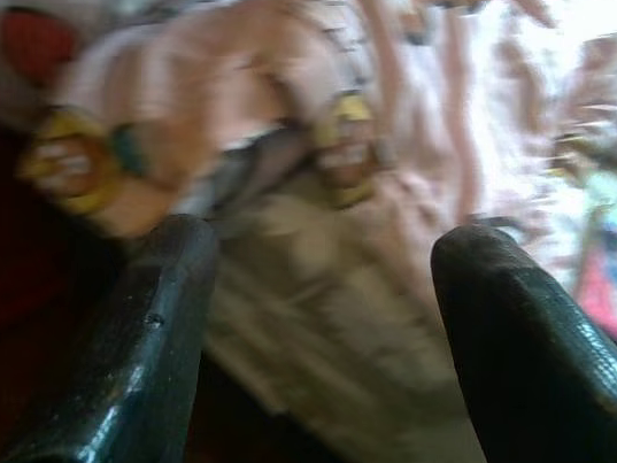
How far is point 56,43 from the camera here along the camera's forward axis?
0.355 meters

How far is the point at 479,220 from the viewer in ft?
1.163

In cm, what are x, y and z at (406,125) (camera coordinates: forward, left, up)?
(35.6, -7.4, 8.0)

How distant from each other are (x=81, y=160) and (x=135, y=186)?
0.045 meters

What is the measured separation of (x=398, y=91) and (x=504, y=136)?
0.122 meters

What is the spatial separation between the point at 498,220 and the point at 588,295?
0.084 meters

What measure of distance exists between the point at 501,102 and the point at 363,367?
265 mm

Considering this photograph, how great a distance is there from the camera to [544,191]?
1.290ft

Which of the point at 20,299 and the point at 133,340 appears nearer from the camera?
the point at 133,340

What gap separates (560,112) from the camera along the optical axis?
443mm

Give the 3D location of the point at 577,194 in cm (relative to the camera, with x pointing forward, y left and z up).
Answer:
(40.7, -23.0, 3.1)

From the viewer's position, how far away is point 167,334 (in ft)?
0.203

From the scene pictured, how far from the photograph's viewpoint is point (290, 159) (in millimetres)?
345

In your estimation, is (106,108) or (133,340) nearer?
(133,340)

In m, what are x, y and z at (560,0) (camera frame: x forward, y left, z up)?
(0.674, -0.361, 0.332)

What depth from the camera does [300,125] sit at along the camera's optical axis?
1.078 feet

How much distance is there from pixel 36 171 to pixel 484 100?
0.375 m

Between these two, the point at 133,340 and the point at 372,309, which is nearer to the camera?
the point at 133,340

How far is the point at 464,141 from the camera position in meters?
0.380

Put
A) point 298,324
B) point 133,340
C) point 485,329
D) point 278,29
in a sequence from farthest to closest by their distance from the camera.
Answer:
point 298,324 > point 278,29 > point 485,329 > point 133,340

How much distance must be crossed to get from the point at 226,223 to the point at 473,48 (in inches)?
10.86

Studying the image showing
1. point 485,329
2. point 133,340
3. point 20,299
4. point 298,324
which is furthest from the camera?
point 20,299

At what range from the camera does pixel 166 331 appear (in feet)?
0.203
